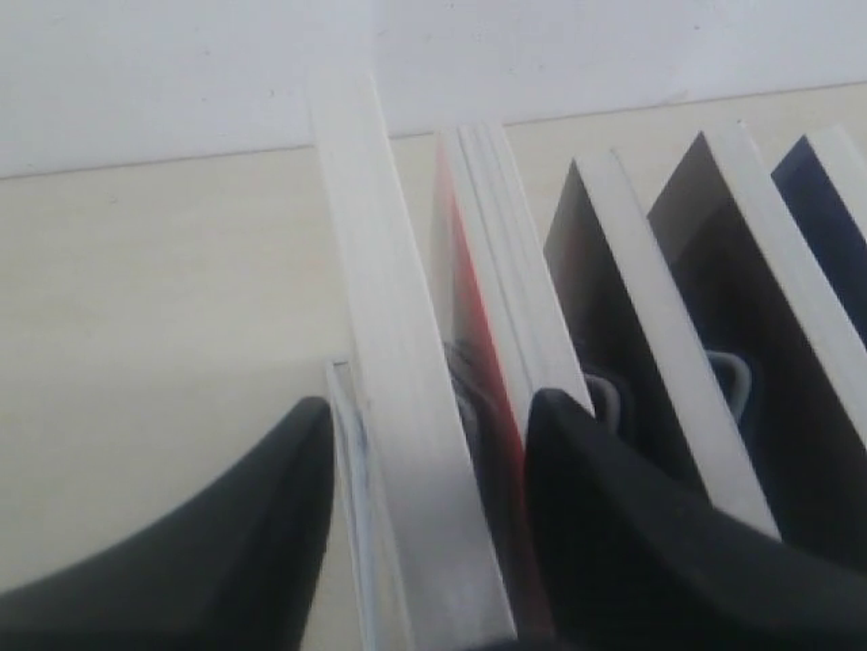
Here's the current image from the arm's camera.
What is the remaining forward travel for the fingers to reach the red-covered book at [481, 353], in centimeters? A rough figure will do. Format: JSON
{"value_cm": 4}
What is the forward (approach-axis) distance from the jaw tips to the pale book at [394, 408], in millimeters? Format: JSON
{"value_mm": 15}
